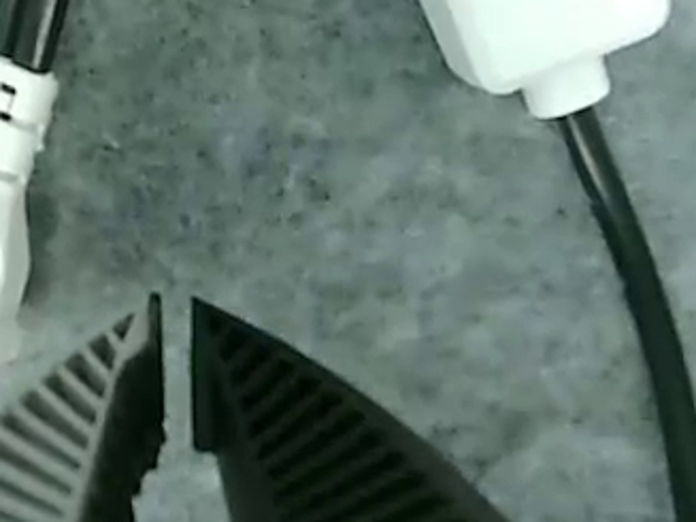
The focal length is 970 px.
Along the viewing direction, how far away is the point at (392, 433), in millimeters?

97

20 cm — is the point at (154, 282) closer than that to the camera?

Yep.

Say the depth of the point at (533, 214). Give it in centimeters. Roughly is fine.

13

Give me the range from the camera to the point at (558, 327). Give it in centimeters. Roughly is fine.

13

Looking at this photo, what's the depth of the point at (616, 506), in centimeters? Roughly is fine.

14

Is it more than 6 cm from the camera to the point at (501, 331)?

Yep.

